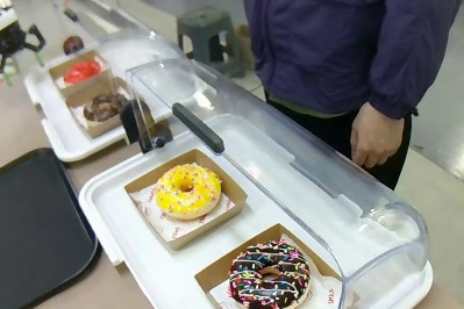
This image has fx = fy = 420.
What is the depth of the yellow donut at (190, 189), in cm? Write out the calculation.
Real size ~ 9.2 cm
Opposite edges: (156, 191), (220, 191)
Size in the image = 220 - 156 = 64 px
Distance from the camera = focal length * real size / size in the image = 420 * 9.2 / 64 = 60.4 cm
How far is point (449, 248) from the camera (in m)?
1.470
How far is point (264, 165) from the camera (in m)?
0.443
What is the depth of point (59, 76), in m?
0.938
